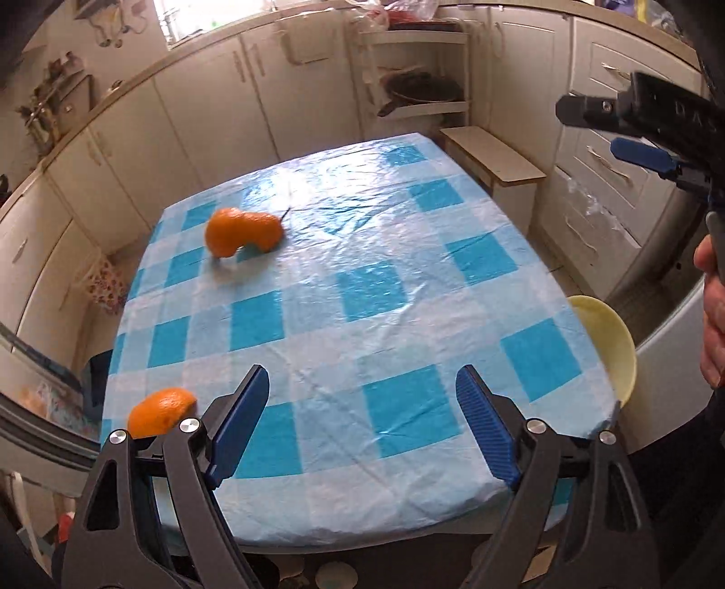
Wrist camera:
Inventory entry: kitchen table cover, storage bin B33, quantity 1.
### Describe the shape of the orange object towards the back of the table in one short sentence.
It is elongated and curved, with rounded ends and a narrower middle.

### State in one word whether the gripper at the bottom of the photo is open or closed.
Open

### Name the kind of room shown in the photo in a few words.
A home kitchen.

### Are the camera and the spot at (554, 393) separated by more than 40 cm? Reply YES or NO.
NO

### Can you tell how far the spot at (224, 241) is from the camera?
I'd say 28.4 cm.

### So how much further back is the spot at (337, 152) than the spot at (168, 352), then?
Roughly 18.6 cm.

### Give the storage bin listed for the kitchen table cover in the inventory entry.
Bin B33

